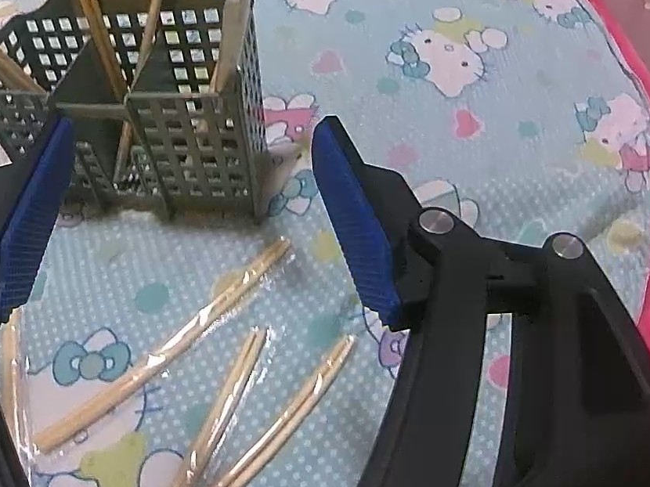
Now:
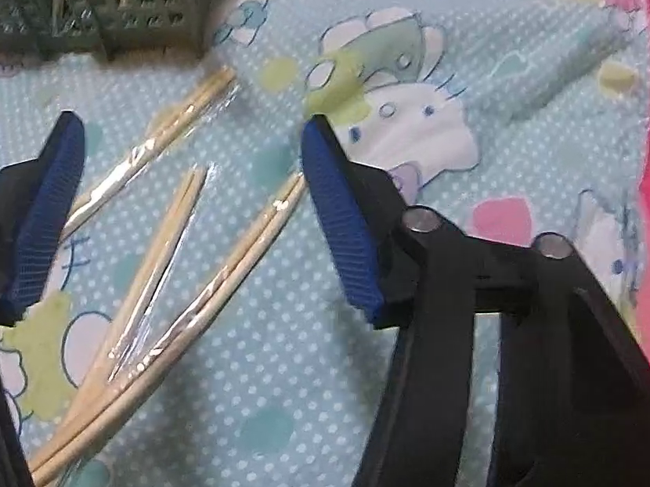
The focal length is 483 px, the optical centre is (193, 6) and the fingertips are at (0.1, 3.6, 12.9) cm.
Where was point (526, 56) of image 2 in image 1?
[547, 223]
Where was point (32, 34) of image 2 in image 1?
[94, 189]
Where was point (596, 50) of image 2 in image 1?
[609, 214]
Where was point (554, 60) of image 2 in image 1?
[572, 227]
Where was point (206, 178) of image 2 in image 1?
[266, 338]
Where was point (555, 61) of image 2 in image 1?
[573, 227]
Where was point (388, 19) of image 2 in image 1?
[432, 194]
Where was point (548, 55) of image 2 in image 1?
[567, 221]
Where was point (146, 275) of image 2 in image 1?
[215, 420]
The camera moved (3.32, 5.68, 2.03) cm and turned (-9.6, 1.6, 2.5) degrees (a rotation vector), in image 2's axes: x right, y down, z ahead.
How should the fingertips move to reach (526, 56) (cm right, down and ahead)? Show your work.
Match in image 1: (547, 223)
Lens distortion: too large to triangulate
Depth by eye: about 21.0 cm
Right of the camera: about 17.6 cm
Down from the camera: about 2.6 cm
Offset = (right, down, depth) - fingertips = (17.6, 2.6, 21.0) - (0.1, 3.6, 12.9) = (17.5, -1.0, 8.1) cm
Is that point where the fingertips would close? no
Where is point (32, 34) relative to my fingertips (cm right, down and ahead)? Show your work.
Match in image 1: (94, 189)
Lens distortion: too large to triangulate
Depth by eye: about 29.7 cm
Right of the camera: about -10.3 cm
Down from the camera: about 1.7 cm
Offset = (right, down, depth) - fingertips = (-10.3, 1.7, 29.7) - (0.1, 3.6, 12.9) = (-10.4, -1.9, 16.8) cm
Is that point where the fingertips would close? no
